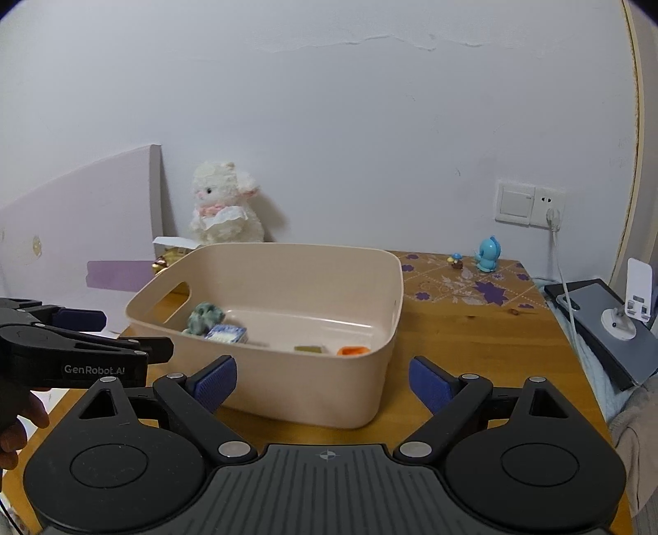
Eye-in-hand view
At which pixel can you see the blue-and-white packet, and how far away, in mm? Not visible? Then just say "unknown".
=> (x=226, y=333), 351 mm
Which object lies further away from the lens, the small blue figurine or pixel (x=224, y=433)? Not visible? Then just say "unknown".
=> small blue figurine
